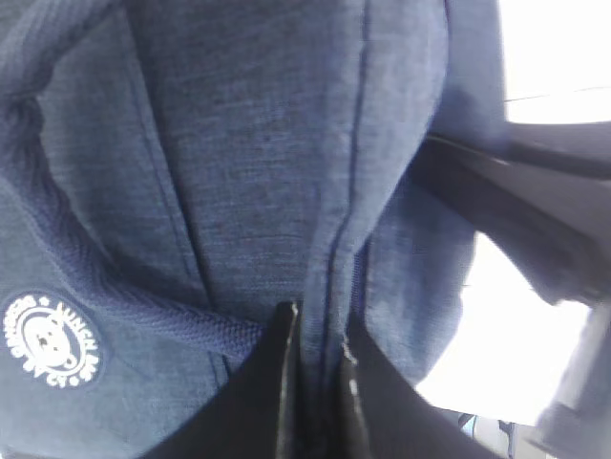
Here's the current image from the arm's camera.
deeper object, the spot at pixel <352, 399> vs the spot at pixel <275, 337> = the spot at pixel <275, 337>
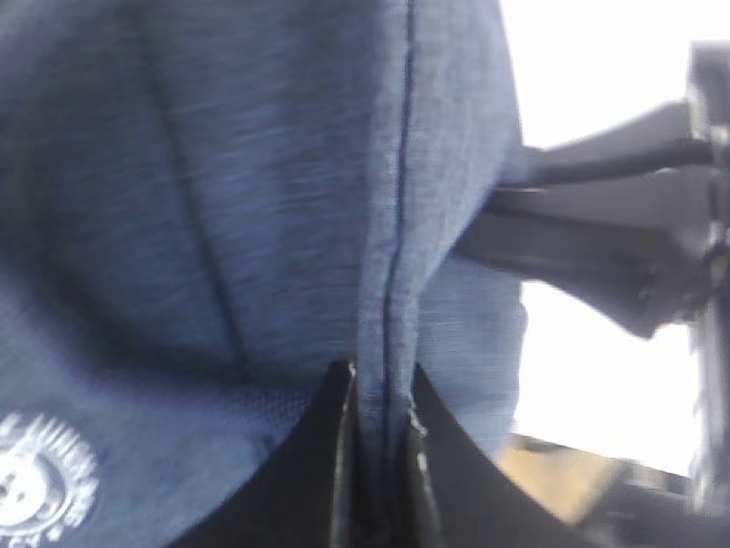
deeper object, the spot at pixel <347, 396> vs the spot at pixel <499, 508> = the spot at pixel <347, 396>
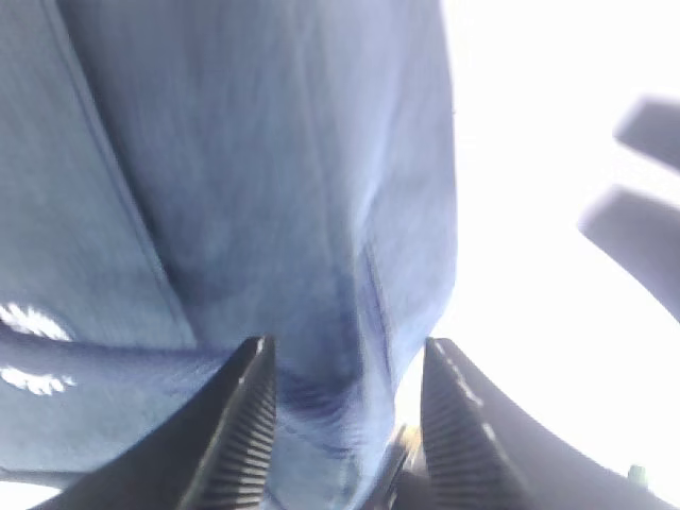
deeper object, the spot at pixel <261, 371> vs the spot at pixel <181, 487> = the spot at pixel <261, 371>
